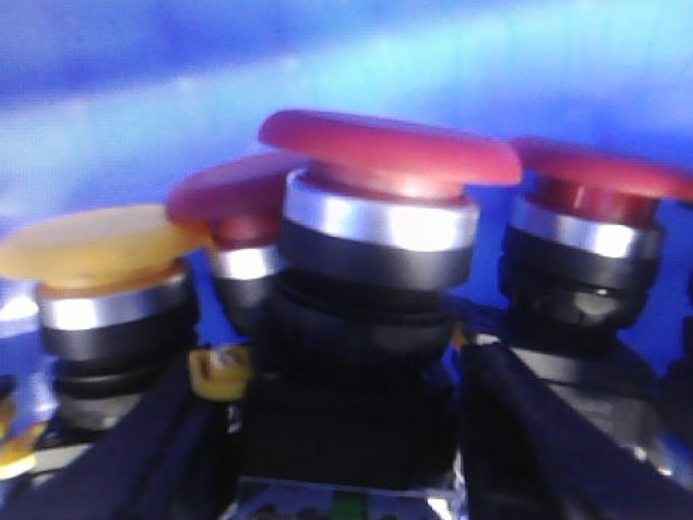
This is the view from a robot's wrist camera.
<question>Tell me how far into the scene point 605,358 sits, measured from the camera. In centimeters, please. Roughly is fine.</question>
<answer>Approximately 14 centimeters.</answer>
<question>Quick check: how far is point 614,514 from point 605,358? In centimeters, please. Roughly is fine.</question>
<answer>Approximately 7 centimeters.</answer>
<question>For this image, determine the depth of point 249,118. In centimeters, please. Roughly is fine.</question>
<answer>Approximately 16 centimeters.</answer>
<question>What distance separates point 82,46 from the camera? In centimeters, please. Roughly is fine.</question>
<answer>Approximately 16 centimeters.</answer>
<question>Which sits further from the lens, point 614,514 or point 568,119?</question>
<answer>Point 568,119.</answer>
